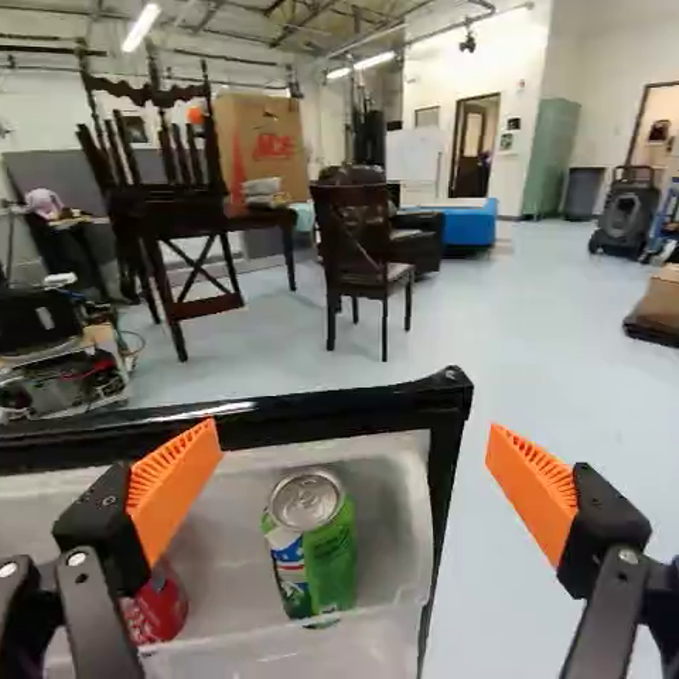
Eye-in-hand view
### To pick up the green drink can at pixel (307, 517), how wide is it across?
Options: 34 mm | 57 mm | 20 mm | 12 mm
57 mm

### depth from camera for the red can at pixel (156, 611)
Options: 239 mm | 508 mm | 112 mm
239 mm

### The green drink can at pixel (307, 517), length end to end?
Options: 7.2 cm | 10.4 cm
10.4 cm

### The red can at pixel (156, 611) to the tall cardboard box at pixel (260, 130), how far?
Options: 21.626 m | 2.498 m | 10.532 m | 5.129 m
2.498 m

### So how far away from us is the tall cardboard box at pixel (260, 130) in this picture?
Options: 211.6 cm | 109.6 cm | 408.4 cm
211.6 cm

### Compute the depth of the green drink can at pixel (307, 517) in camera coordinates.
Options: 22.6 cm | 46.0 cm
22.6 cm

